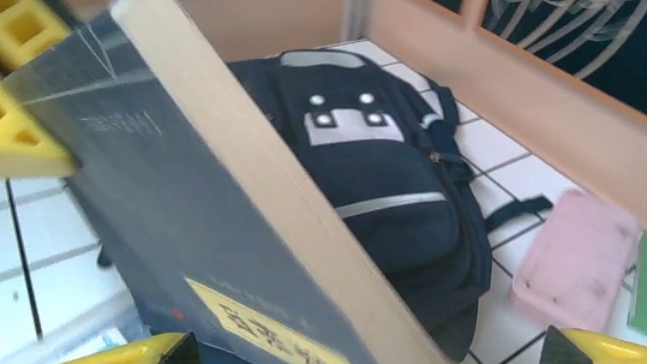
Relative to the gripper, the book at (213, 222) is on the left.
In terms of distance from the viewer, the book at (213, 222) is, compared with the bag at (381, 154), closer.
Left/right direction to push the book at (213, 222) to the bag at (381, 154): right.
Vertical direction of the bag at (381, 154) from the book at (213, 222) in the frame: up
